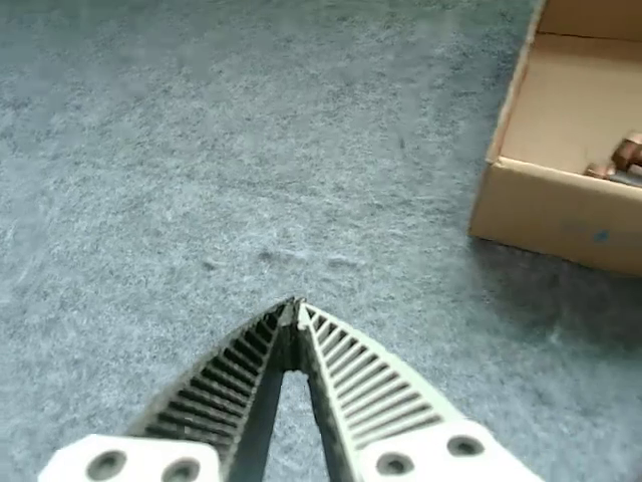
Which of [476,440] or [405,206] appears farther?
[405,206]

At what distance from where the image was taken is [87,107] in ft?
0.966

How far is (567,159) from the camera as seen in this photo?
0.215m

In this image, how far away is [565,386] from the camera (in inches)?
6.67

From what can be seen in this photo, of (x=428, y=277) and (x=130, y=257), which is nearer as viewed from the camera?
(x=428, y=277)

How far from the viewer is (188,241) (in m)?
0.230

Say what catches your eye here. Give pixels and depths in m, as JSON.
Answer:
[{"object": "box", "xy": [562, 215], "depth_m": 0.167}]

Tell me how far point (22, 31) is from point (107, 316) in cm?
27.7

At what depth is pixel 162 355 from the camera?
20.2 cm

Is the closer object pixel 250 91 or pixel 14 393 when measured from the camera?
pixel 14 393

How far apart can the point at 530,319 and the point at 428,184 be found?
78 mm

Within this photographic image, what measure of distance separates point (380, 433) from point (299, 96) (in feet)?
0.731

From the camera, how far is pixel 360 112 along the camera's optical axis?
0.254 meters

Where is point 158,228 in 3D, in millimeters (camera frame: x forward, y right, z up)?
(237, -85, 7)

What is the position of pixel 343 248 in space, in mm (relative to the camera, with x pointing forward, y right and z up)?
(213, 11, -4)

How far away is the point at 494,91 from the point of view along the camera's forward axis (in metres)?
0.247

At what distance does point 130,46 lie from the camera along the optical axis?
0.320 metres

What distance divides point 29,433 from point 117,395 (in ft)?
0.136
